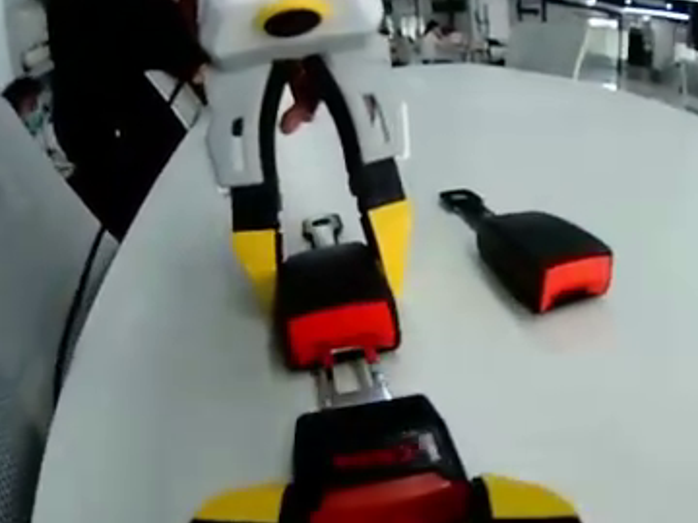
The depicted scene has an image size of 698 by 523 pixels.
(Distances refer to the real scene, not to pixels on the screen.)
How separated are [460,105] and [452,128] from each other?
18.6 centimetres

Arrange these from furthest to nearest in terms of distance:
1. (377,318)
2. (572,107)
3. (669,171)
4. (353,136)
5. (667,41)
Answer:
1. (667,41)
2. (572,107)
3. (669,171)
4. (353,136)
5. (377,318)

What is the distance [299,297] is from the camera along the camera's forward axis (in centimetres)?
17.4

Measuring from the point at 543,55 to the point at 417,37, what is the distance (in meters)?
4.748

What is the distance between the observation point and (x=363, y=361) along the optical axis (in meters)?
0.163

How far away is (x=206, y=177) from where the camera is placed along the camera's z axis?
0.467m

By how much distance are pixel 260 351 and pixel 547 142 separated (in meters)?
0.430

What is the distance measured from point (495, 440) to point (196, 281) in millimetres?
204

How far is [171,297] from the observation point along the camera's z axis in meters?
0.244

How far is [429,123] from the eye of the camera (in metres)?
0.558

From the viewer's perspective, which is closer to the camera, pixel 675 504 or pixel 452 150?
pixel 675 504

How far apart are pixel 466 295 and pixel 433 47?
605.0 cm

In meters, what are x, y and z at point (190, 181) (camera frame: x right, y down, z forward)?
(-0.192, -0.101, 0.468)

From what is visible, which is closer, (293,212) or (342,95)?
(342,95)

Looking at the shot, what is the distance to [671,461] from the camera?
10.2 cm

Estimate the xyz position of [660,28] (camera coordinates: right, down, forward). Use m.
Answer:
(4.066, -3.336, 3.646)

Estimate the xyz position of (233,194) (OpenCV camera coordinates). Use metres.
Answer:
(-0.055, -0.033, 0.190)

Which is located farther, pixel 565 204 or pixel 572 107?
pixel 572 107

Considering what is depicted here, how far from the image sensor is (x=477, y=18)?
16.953 ft

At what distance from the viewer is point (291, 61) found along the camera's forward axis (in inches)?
7.48

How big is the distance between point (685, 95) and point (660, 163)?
2.883 m

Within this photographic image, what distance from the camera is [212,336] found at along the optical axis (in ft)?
0.673

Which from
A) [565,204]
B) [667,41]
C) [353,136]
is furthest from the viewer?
[667,41]
